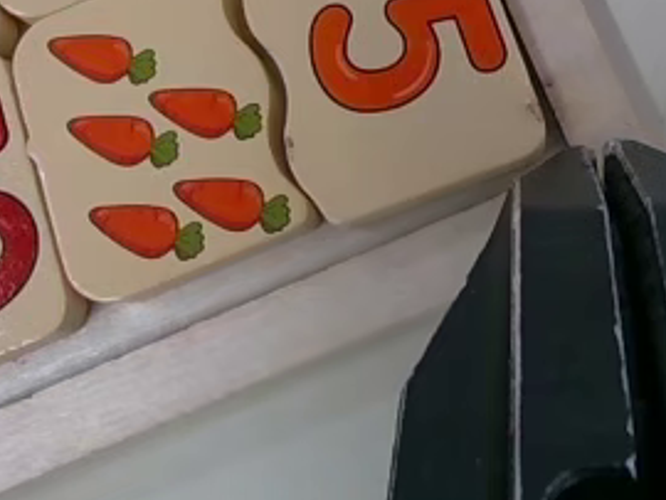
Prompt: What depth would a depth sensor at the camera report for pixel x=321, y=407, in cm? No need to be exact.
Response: 11 centimetres

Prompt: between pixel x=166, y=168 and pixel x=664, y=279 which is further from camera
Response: Pixel x=166, y=168

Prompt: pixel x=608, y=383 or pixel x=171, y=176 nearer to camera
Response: Pixel x=608, y=383

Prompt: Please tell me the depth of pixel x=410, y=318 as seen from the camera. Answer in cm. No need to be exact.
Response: 10 centimetres

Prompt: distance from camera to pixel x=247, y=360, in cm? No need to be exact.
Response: 11 centimetres

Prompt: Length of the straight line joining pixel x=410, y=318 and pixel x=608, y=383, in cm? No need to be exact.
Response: 4 centimetres

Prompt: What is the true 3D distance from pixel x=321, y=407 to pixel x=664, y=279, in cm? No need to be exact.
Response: 5 centimetres

